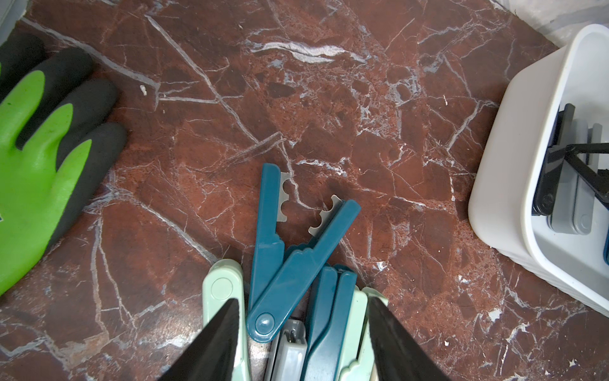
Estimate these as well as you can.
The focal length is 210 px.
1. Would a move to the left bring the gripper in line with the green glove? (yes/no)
yes
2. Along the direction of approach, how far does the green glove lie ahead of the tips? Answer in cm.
9.0 cm
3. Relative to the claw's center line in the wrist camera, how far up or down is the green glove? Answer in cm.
4.0 cm up
